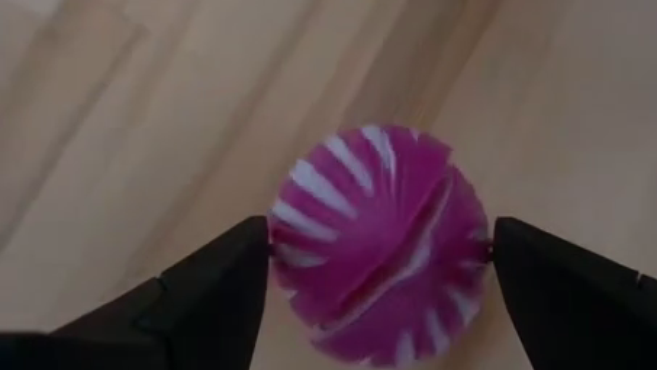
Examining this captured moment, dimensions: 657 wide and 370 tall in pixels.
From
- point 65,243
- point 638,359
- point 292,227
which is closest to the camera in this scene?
point 638,359

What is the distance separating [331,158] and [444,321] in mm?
47

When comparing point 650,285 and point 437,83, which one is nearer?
point 650,285

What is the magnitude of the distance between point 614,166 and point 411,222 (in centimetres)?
8.0

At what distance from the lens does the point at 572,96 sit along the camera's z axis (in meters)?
0.145

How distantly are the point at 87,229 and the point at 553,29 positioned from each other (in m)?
0.155

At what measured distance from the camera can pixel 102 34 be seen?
5.54 inches

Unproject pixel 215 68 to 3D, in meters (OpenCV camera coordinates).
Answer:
(-0.034, -0.035, 0.141)

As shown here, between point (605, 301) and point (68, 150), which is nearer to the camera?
point (605, 301)

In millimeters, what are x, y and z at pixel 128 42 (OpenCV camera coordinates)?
(-60, -43, 141)

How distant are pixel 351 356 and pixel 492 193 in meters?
0.065

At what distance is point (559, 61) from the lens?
0.146 m

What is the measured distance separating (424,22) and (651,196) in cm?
9.0

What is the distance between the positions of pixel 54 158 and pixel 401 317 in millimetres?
108

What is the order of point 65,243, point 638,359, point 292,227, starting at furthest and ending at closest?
point 65,243
point 292,227
point 638,359

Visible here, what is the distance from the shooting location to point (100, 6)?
0.141m

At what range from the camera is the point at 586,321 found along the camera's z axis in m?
0.074

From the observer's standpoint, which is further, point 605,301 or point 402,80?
point 402,80

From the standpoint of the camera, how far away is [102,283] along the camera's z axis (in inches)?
5.37

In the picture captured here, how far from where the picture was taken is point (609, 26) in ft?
0.482

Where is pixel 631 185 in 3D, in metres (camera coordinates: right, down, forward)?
(0.095, 0.000, 0.144)

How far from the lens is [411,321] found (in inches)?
4.37

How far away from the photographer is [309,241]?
0.366 ft
